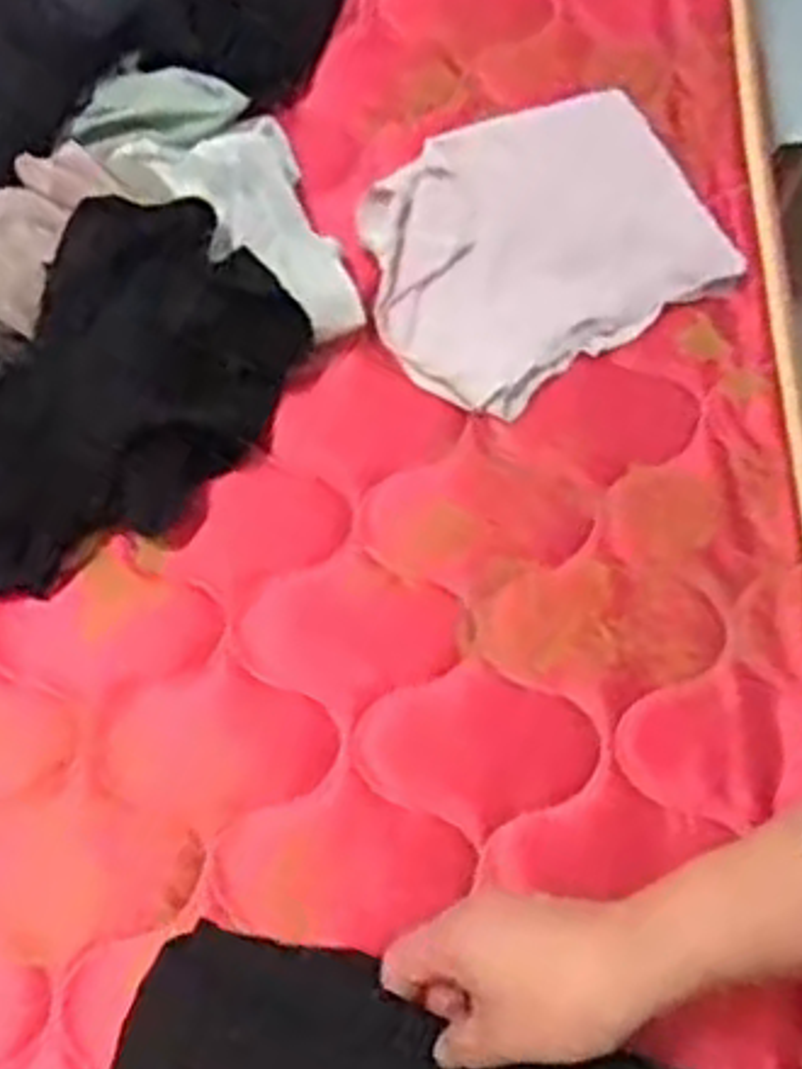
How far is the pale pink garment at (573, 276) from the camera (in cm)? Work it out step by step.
Endpoints: (379, 340), (677, 160)
Actual span ≈ 20.1 cm
Span in the image = √((677 - 379)² + (340 - 160)²) = 348 px
Focal length ≈ 1390 px
Distance = focal length · actual span / span in the image = 1390 · 20.1 / 348 = 80.3 cm
